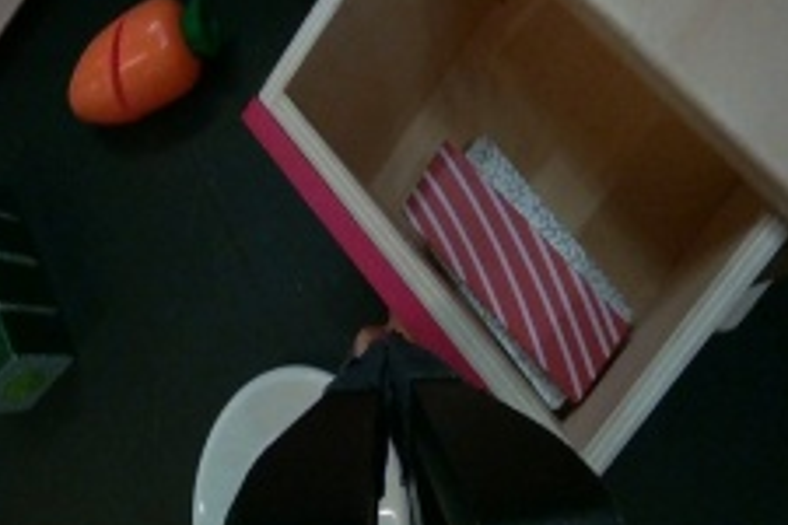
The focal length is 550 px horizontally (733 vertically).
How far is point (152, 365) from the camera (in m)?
0.27
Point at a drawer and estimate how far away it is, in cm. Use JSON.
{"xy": [432, 33], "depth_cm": 19.7}
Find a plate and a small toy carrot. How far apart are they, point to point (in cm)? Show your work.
Plate: pixel (271, 400), depth ≈ 24.2 cm
Small toy carrot: pixel (152, 54), depth ≈ 25.2 cm
Difference across the image ≈ 13.1 cm
Depth difference = 25.2 - 24.2 = 1.0 cm
Straight-line distance = √(difference across the image² + depth difference²) = √(13.1² + 1.0²) = 13.1 cm
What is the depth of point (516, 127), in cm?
22.1
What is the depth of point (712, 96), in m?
0.11
